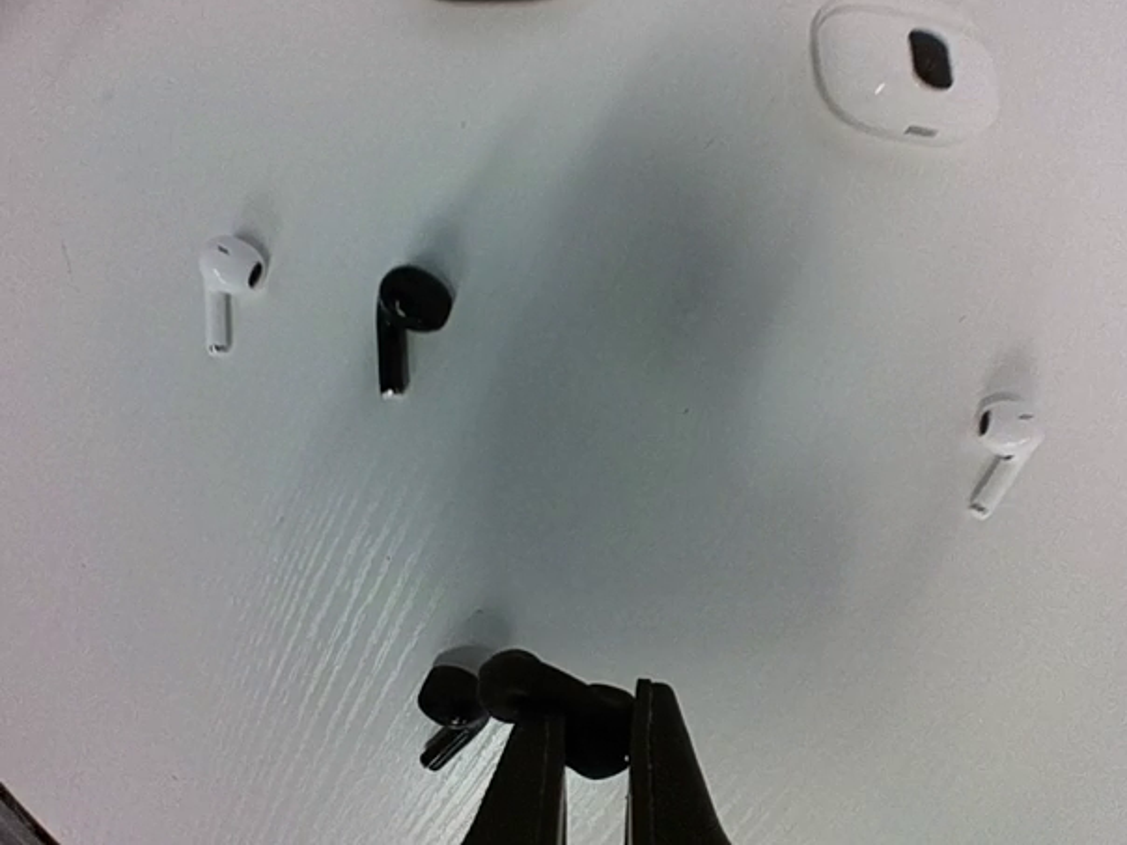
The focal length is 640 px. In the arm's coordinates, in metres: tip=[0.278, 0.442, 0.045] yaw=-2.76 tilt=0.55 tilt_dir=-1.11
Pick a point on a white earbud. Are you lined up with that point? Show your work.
White earbud: pixel (1010, 429)
Spot straight below the gripper: (579, 725)
Offset right in the image ≈ 0.110 m
Offset up in the image ≈ 0.046 m
Image right, in the arm's axes = (cos(yaw), sin(yaw)) = (cos(-2.76), sin(-2.76)) = (-0.928, -0.372)
Image up, in the arm's axes = (-sin(yaw), cos(yaw)) = (0.372, -0.928)
Move = offset right * image right + offset up * image up = 0.110 * (-0.928, -0.372) + 0.046 * (0.372, -0.928) = (-0.085, -0.084) m
Goal = tip + move = (0.278, 0.442) + (-0.085, -0.084) = (0.193, 0.358) m
Length of the move = sqrt((-0.085)^2 + (-0.084)^2) = 0.120 m
Lined up (within 0.02 m)? 0.120 >= 0.02, so no
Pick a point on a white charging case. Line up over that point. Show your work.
White charging case: pixel (885, 75)
Spot straight below the gripper: (579, 725)
Offset right in the image ≈ 0.079 m
Offset up in the image ≈ 0.138 m
Image right, in the arm's axes = (cos(yaw), sin(yaw)) = (cos(-2.76), sin(-2.76)) = (-0.928, -0.372)
Image up, in the arm's axes = (-sin(yaw), cos(yaw)) = (0.372, -0.928)
Move = offset right * image right + offset up * image up = 0.079 * (-0.928, -0.372) + 0.138 * (0.372, -0.928) = (-0.022, -0.157) m
Goal = tip + move = (0.278, 0.442) + (-0.022, -0.157) = (0.256, 0.285) m
Length of the move = sqrt((-0.022)^2 + (-0.157)^2) = 0.159 m
Lined up already (within 0.02 m)? 0.159 >= 0.02, so no
